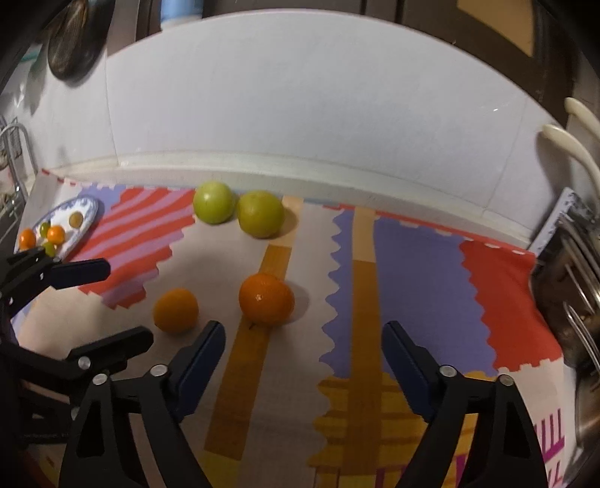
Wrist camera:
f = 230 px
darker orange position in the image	(266, 298)
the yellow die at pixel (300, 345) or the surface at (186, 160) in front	Not in view.
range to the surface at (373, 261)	23cm.
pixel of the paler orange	(176, 310)
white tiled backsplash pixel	(300, 112)
